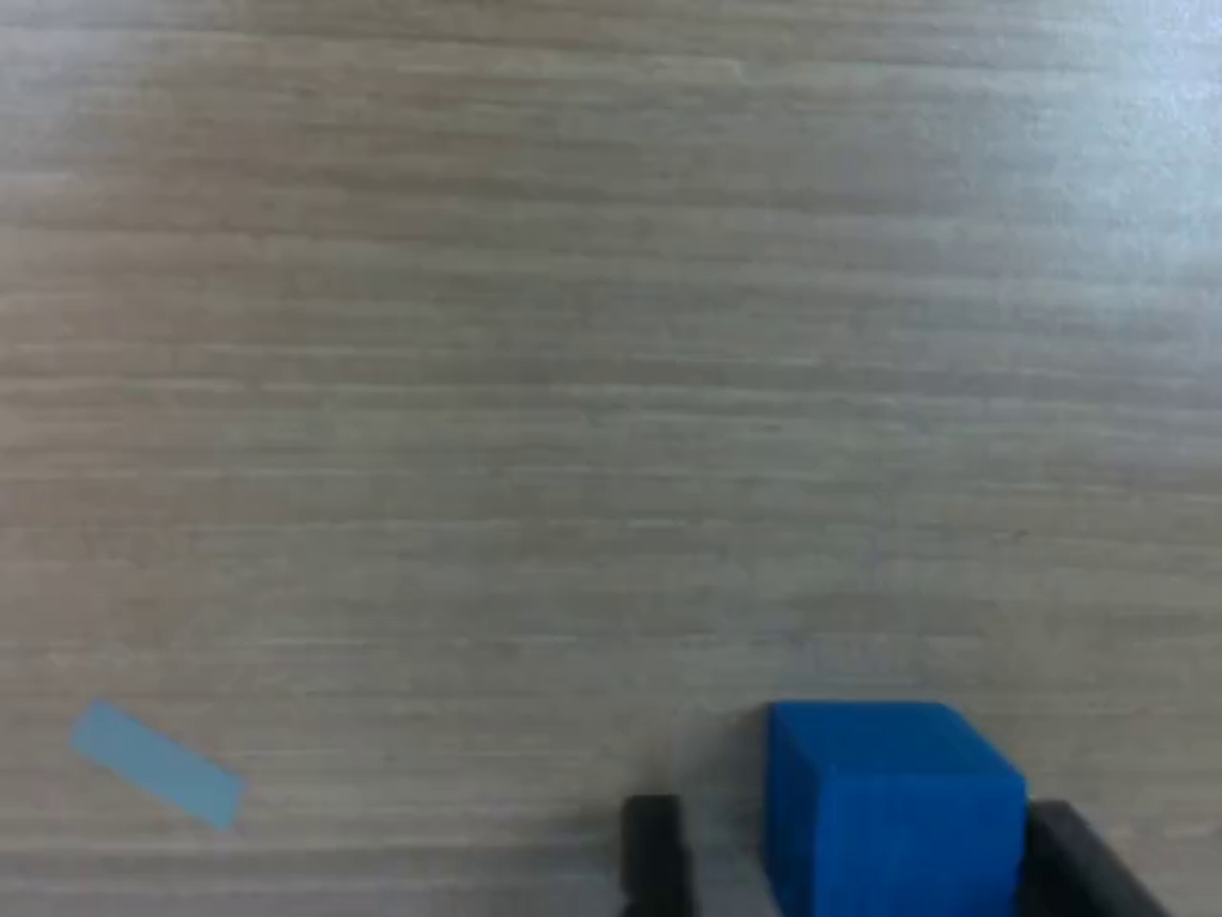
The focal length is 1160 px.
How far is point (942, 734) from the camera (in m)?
0.152
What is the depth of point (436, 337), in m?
0.151
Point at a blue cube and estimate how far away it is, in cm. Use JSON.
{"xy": [892, 807], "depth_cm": 13.9}
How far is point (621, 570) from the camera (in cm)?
15.8
